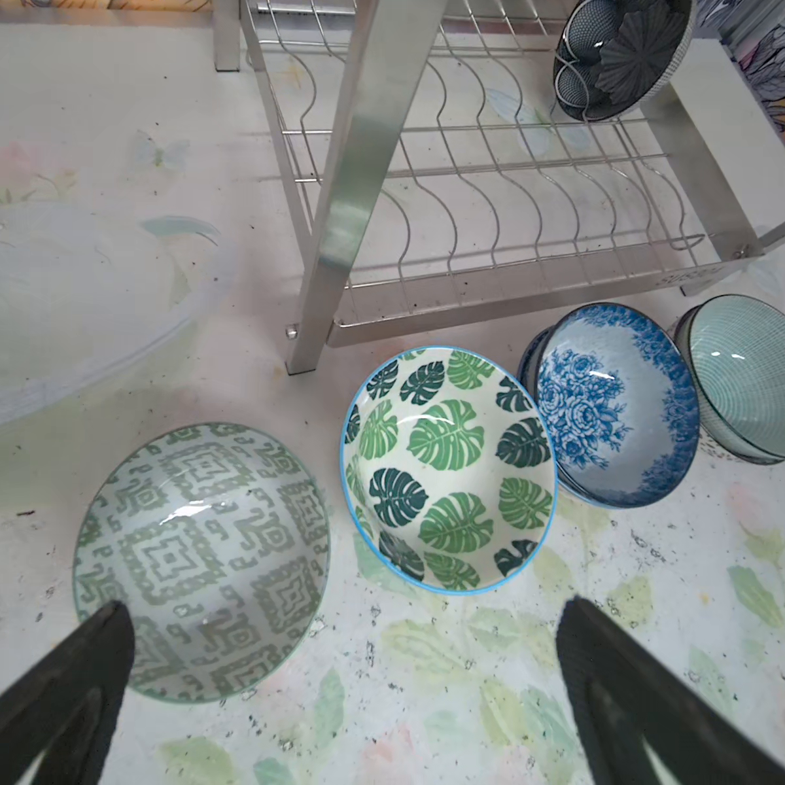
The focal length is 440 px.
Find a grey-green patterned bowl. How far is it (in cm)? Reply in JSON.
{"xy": [205, 557], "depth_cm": 25.5}
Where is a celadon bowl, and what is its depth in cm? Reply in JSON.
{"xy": [763, 380], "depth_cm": 34.0}
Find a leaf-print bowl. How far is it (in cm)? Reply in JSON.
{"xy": [451, 468], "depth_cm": 28.2}
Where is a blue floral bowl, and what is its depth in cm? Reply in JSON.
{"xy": [614, 407], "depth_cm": 31.7}
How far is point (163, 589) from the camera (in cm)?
24.0
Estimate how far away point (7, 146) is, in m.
0.316
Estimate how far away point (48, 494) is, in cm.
25.5
